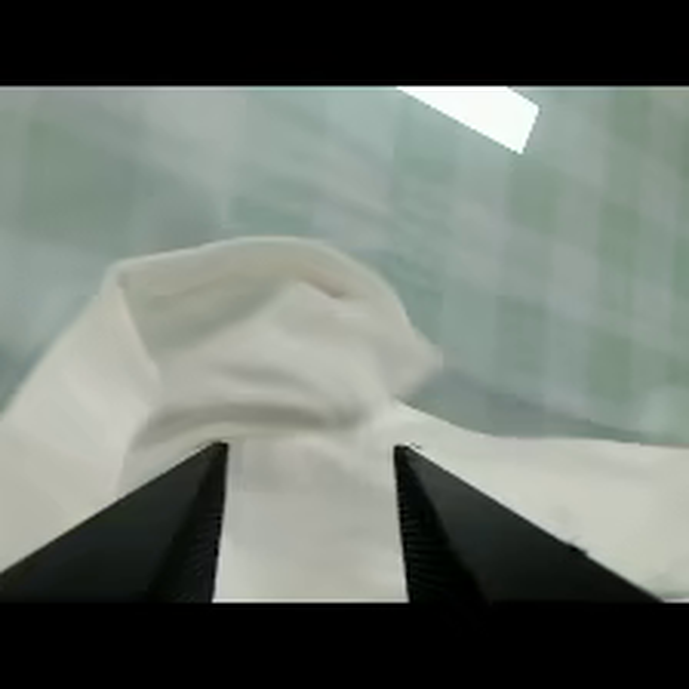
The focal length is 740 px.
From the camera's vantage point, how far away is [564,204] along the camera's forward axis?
402 mm

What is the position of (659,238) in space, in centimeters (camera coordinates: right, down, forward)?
(20.7, -7.2, 45.1)

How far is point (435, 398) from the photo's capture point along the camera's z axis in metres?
0.347

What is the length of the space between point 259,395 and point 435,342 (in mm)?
96

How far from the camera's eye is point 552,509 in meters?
0.390

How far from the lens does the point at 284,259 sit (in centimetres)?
30.4

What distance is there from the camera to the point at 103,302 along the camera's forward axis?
262 millimetres

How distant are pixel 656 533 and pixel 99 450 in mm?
337

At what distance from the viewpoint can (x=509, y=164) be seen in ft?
1.241

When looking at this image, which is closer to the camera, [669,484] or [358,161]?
[358,161]

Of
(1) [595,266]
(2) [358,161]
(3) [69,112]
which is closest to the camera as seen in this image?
(3) [69,112]

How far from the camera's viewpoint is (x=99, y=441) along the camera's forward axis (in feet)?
0.852

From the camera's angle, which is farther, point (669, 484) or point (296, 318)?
point (669, 484)

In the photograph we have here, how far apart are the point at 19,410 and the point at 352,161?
172mm

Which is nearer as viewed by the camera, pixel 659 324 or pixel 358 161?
pixel 358 161

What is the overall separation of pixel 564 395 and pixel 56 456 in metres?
0.265

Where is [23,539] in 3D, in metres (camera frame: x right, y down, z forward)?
(-0.099, 0.061, 0.245)

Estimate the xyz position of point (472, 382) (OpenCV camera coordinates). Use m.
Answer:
(0.074, 0.013, 0.361)

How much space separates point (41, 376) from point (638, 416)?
0.336 m

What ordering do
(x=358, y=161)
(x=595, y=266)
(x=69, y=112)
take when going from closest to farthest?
1. (x=69, y=112)
2. (x=358, y=161)
3. (x=595, y=266)

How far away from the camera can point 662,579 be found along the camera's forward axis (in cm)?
44.1

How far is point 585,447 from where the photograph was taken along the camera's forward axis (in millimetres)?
406

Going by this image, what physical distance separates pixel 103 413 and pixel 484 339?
0.191 metres
